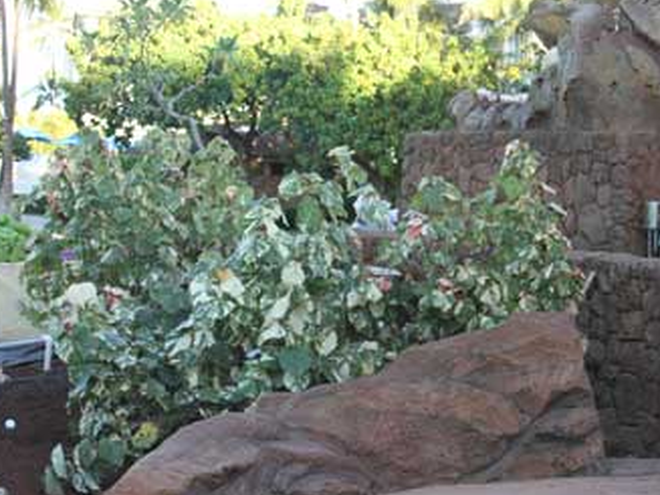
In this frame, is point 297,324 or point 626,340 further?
point 626,340

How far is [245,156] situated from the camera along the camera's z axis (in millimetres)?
30073

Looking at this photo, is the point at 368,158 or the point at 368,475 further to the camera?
the point at 368,158

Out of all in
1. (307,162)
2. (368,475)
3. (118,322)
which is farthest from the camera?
(307,162)

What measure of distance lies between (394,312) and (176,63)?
1970cm

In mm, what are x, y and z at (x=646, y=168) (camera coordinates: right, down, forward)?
(2791, -694, 12592)

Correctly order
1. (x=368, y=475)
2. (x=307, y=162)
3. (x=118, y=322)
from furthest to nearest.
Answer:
(x=307, y=162) → (x=118, y=322) → (x=368, y=475)

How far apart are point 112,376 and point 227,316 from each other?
2.64 ft

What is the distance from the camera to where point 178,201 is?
32.7ft

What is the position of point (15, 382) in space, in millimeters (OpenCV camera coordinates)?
(-2611, 1124, 12060)

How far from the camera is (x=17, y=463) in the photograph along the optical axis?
29.9 ft

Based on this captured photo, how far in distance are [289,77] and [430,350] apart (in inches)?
826

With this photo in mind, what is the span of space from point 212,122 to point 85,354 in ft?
70.3

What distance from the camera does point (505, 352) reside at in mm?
8432

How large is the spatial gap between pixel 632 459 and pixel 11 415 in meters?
4.48

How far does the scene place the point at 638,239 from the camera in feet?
41.4

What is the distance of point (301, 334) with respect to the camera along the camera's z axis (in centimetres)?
873

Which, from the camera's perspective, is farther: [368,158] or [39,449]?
[368,158]

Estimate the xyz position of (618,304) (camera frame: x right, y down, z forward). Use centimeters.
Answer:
(213, 42, 1056)

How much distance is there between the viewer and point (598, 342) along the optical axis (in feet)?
35.4

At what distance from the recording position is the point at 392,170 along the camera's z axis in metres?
29.5

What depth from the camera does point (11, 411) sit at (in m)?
10.7

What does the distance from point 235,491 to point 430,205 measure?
3.27m
